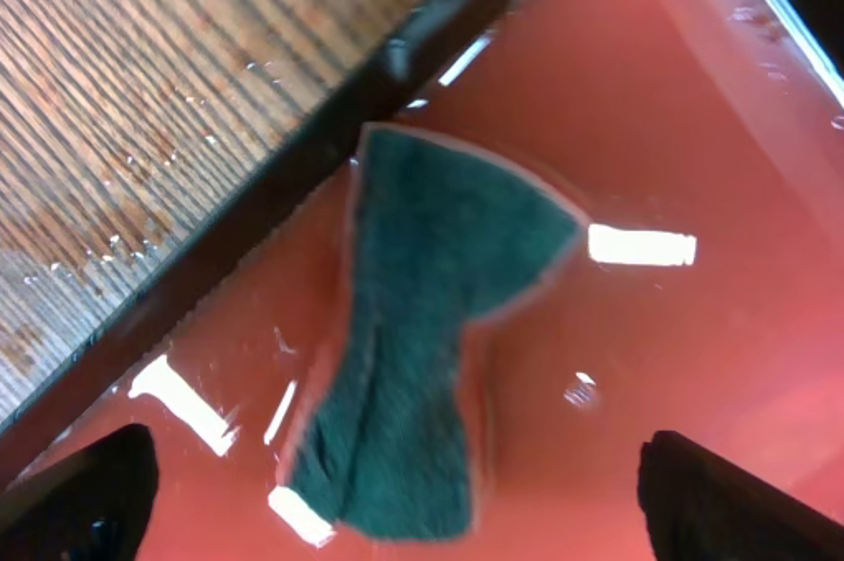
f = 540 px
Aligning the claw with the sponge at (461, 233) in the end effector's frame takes 1cm right and 3cm up.
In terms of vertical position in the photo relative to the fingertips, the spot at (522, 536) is further down.
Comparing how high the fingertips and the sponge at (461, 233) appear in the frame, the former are lower.
